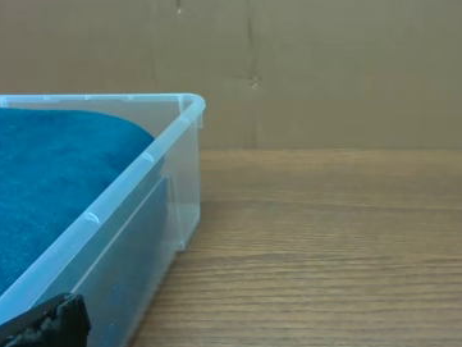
Operator: How far ahead of your fingertips is the blue towel at (14,168), counting only the way the gripper faces? No need to be exact.
Robot: about 21 centimeters
Operator: Relative to the gripper, how far over to the left or right is the blue towel at (14,168)? No need to be exact.
Robot: 20 centimeters left
